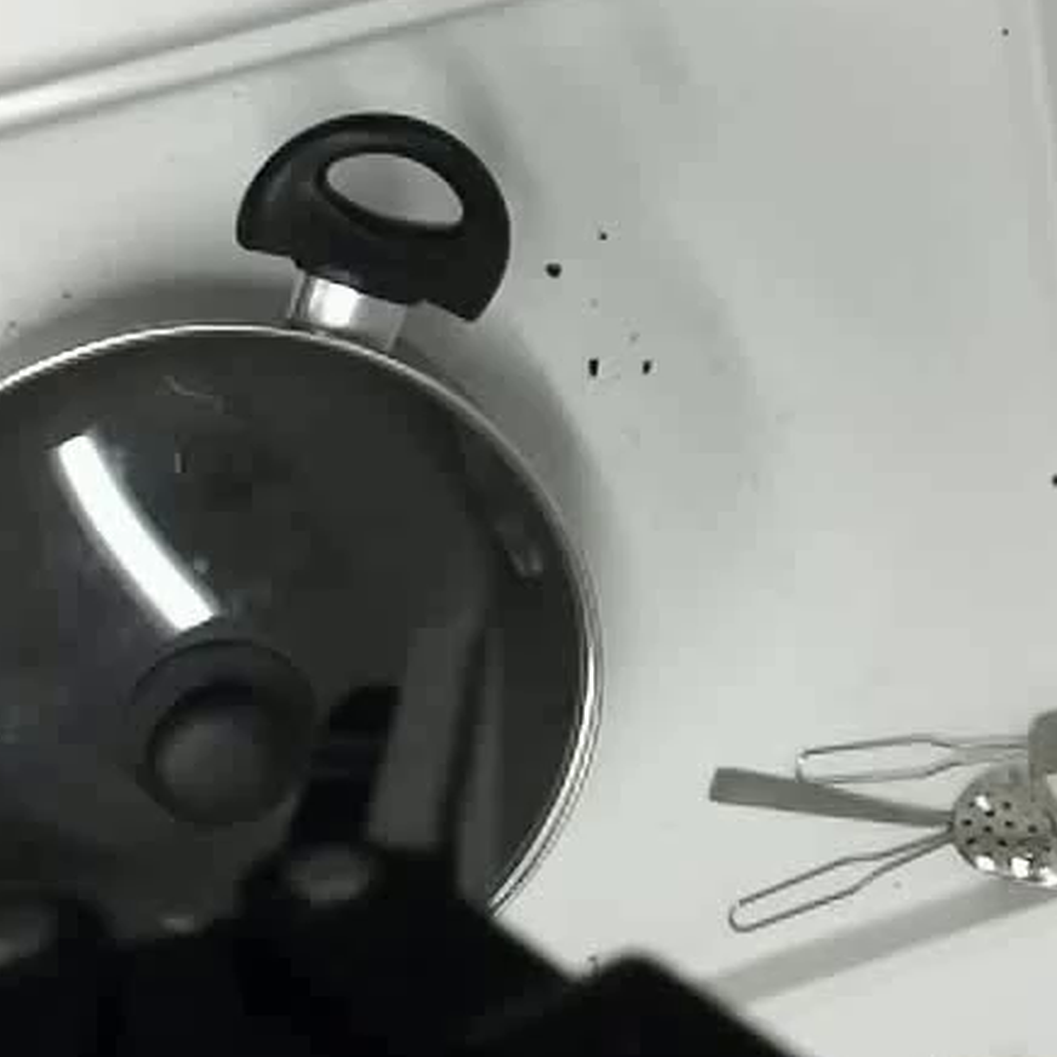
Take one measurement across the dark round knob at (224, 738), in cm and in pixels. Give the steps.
True size ≈ 4.7 cm
Opposite edges: (224, 684), (224, 825)
Size in pixels = 825 - 684 = 141 px
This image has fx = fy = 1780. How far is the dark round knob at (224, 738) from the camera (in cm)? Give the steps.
Depth = focal length · true size / size in pixels = 1780 · 4.7 / 141 = 59.3 cm
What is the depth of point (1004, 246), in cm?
69.4
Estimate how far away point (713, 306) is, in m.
0.68
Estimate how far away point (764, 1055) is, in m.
0.09
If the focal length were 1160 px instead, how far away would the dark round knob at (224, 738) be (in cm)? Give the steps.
Depth = focal length · true size / size in pixels = 1160 · 4.7 / 141 = 38.7 cm
